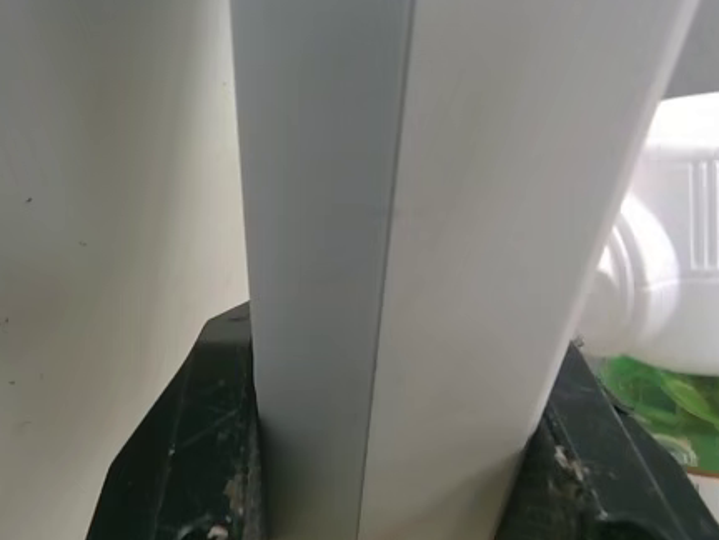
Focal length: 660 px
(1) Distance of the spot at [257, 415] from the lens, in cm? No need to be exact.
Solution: The camera is 6cm from the spot at [257, 415].
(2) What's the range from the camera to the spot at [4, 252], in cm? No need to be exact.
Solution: Maybe 10cm.
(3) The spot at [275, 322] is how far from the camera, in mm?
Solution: The camera is 57mm from the spot at [275, 322].
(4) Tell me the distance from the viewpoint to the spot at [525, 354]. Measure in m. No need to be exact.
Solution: I'd estimate 0.06m.
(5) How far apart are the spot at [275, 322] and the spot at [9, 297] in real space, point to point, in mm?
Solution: 73mm or so.
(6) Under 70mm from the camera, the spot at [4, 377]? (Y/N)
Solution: N.
